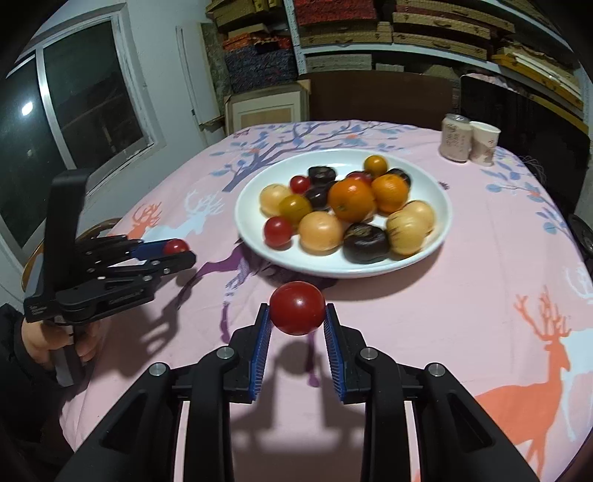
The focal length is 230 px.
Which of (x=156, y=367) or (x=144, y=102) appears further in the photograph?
(x=144, y=102)

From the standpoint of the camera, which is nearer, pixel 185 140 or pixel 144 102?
pixel 144 102

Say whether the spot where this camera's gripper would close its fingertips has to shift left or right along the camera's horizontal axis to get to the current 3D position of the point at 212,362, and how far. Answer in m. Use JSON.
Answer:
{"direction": "left", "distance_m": 0.032}

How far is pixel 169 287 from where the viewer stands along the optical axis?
239 mm

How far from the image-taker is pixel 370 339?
0.167 meters

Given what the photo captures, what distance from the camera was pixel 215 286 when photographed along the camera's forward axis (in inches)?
9.08

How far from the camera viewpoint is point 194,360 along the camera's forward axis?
6.81 inches

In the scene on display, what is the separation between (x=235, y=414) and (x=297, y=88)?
4.803 ft

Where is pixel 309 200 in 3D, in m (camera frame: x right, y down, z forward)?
(0.013, -0.060, 0.259)

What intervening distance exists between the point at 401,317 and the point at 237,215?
19.6cm

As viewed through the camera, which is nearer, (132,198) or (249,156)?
(249,156)

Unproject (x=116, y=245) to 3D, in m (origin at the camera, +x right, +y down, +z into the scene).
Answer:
(-0.190, -0.007, 0.183)

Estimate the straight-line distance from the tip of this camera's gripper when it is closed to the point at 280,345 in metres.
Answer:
0.064

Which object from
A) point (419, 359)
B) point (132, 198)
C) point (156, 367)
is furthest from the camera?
point (132, 198)

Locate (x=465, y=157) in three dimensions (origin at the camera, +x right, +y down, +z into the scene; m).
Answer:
(0.337, -0.192, 0.339)

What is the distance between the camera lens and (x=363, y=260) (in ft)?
0.675

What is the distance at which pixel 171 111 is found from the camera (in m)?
1.080

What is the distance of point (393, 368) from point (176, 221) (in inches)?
14.08

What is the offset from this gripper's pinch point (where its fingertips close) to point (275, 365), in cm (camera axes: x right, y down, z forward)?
(-2.0, 5.3, 3.6)

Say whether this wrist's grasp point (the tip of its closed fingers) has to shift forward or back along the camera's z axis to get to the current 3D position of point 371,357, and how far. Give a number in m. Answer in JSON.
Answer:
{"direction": "back", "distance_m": 0.055}

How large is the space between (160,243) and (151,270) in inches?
2.55

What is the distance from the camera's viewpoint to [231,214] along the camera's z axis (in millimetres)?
317

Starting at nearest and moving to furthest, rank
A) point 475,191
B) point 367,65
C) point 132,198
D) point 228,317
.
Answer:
point 228,317, point 475,191, point 367,65, point 132,198

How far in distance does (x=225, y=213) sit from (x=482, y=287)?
13.41 inches

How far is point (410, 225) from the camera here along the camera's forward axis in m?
0.183

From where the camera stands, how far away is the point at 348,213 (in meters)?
0.212

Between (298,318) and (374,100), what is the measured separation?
1.329 metres
